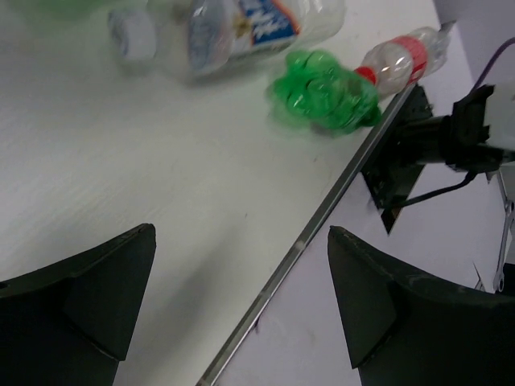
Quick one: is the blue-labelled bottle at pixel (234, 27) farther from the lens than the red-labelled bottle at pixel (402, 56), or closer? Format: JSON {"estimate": "closer"}
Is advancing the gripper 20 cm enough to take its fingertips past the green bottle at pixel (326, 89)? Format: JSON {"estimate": true}
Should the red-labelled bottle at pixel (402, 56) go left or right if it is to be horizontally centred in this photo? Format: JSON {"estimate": "left"}
